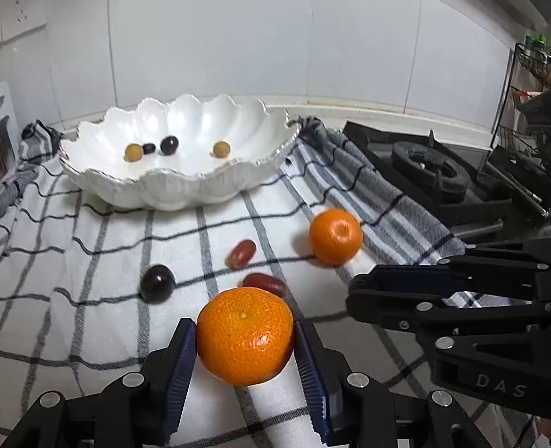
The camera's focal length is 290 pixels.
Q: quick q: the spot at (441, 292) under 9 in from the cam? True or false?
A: True.
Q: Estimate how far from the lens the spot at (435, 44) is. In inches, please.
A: Approximately 19.8 in.
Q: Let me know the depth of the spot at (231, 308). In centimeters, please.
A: Approximately 11.2 cm.
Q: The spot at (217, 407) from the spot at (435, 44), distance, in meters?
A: Approximately 0.761 m.
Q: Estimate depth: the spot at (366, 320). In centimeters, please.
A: Approximately 14.2 cm.
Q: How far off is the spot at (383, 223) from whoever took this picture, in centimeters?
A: Approximately 28.1 cm.
